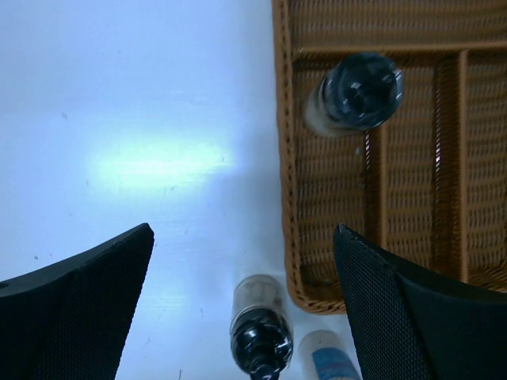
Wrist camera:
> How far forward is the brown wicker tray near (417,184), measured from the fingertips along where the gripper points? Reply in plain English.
163 millimeters forward.
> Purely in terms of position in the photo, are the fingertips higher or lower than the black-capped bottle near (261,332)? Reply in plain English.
In the photo, the fingertips appear higher than the black-capped bottle near (261,332).
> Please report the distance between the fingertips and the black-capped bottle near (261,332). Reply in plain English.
It's 166 millimeters.
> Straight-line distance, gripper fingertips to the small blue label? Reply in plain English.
261 millimeters, roughly.
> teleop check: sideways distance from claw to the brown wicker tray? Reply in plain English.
201 millimeters to the right or so.
